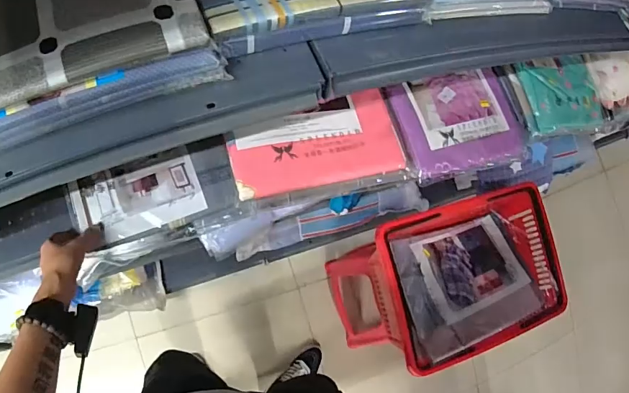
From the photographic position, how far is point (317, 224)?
140.7cm

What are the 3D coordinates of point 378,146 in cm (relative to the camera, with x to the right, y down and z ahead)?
(10.5, -8.1, 71.1)

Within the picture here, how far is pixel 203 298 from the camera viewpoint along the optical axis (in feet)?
4.660

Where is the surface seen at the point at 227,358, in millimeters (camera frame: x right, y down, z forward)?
(-279, 544, 1400)

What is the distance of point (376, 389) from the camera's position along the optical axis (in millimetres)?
1515

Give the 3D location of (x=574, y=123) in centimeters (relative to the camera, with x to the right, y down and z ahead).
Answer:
(59.8, -17.8, 86.0)

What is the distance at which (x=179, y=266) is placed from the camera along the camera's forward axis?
138.9cm

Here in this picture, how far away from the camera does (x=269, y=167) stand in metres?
0.664

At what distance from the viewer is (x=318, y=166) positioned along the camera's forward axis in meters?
0.682

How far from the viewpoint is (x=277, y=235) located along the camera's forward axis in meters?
1.347

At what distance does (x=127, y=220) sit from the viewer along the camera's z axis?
646 millimetres

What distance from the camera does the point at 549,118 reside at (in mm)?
847
